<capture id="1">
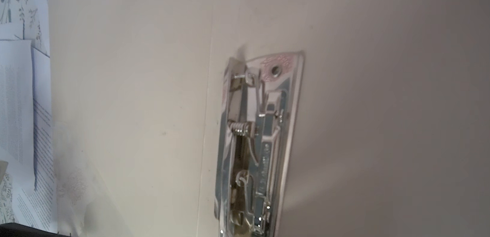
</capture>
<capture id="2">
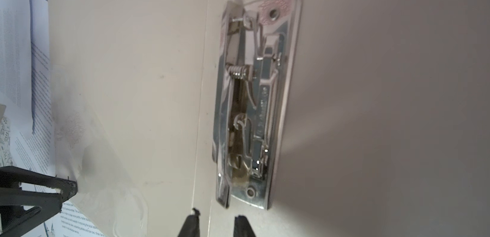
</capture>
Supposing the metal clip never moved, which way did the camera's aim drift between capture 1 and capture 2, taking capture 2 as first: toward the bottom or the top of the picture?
the top

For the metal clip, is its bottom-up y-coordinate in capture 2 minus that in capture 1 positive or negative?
positive

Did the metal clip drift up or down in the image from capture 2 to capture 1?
down

